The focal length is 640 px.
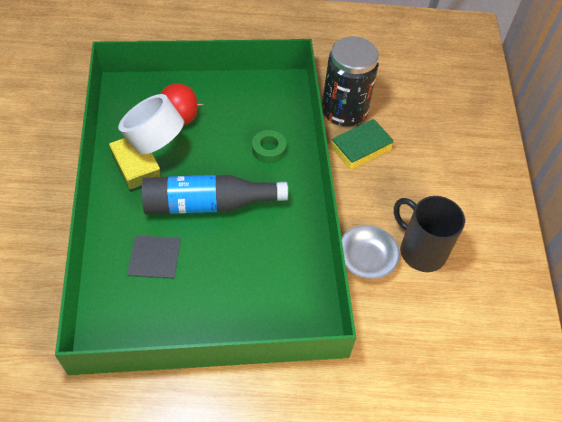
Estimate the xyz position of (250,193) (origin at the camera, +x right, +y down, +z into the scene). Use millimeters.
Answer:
(-49, -28, 1037)

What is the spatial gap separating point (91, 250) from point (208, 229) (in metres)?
0.185

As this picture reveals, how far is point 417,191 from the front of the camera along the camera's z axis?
111.3 cm

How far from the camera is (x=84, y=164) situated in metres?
1.047

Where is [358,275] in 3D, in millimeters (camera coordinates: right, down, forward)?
(119, 99, 989)

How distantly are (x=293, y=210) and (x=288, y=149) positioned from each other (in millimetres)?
131

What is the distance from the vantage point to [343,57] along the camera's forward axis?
3.546ft

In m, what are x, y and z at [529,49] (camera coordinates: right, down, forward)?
(0.509, -0.331, 1.310)

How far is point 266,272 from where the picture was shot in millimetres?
1007

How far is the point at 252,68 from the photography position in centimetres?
125.4

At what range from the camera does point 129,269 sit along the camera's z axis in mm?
996

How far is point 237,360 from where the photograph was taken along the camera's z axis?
35.71 inches

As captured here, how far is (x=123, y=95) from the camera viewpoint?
1204mm

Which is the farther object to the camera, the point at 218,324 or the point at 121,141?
the point at 121,141

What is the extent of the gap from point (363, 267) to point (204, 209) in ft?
0.886

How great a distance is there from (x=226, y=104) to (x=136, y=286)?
40.0cm

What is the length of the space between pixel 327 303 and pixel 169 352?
0.255 m

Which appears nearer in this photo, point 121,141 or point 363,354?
point 363,354

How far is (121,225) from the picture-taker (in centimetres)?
104.4

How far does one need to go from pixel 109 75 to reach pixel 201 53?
181 millimetres
